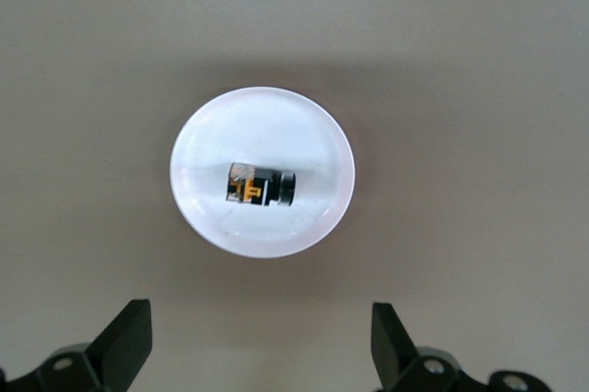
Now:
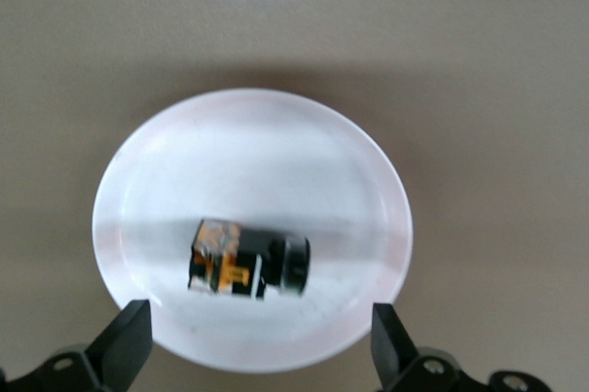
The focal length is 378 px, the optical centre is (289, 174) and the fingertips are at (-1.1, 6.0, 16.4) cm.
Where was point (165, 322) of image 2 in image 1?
[210, 227]
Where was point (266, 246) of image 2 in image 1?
[270, 175]
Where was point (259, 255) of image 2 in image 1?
[266, 180]
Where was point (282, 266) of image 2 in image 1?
[279, 188]
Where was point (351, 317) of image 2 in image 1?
[322, 223]
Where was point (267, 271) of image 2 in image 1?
[271, 189]
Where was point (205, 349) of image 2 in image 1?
[234, 245]
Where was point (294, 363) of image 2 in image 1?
[289, 251]
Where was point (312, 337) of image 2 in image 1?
[299, 236]
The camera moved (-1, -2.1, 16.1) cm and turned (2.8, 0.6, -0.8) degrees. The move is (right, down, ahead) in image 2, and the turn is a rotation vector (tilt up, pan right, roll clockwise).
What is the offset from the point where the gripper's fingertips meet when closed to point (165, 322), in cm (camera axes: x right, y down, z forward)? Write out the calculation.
Match in image 1: (210, 227)
Lens distortion: small
Corrected for the turn = (210, 227) rotated by (-2.8, -0.6, 0.8) degrees = (204, 245)
Parallax in y = 245 - 322 = -77 px
Pixels from centre = 245 - 174 = 71 px
Depth = (focal length * move down - pixels from centre * move ahead) / parallax = (378 * (-2.1) - 71 * 16.1) / (-77) = (-793.8 - 1143.1) / (-77) = -1936.9 / (-77) = 25.2 cm
Right of the camera = (x - centre x) * depth / focal length = (165 - 289) * 25.2 / 378 = -8.3 cm
Down from the camera = (y - centre y) * depth / focal length = (322 - 174) * 25.2 / 378 = 9.9 cm
From the fingertips = (right, down, depth) - fingertips = (-8.3, 9.9, 25.2) - (-1.1, 6.0, 16.4) = (-7.2, 3.9, 8.8) cm
Would the fingertips close on that exact spot? no
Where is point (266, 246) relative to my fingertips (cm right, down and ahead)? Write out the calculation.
Match in image 1: (270, 175)
Lens distortion: small
Corrected for the turn = (270, 175) rotated by (-2.8, -0.6, 0.8) degrees = (266, 193)
Parallax in y = 193 - 246 = -53 px
Pixels from centre = 193 - 174 = 19 px
Depth = (focal length * move down - pixels from centre * move ahead) / parallax = (378 * (-2.1) - 19 * 16.1) / (-53) = (-793.8 - 305.9) / (-53) = -1099.7 / (-53) = 20.7 cm
Right of the camera = (x - centre x) * depth / focal length = (266 - 289) * 20.7 / 378 = -1.3 cm
Down from the camera = (y - centre y) * depth / focal length = (246 - 174) * 20.7 / 378 = 3.9 cm
From the fingertips = (right, down, depth) - fingertips = (-1.3, 3.9, 20.7) - (-1.1, 6.0, 16.4) = (-0.2, -2.1, 4.3) cm
Would the fingertips close on that exact spot? no
